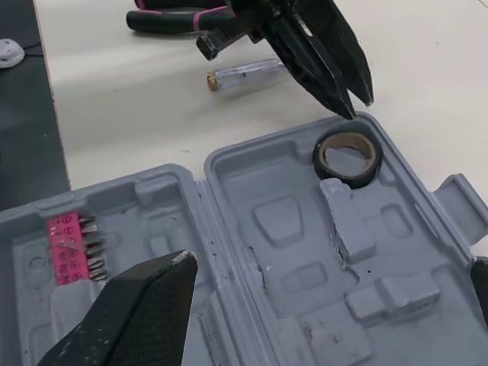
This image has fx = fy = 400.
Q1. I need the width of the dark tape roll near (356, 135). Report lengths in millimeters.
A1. 43 millimeters

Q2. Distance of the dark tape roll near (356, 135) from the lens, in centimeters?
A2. 26.4 centimeters

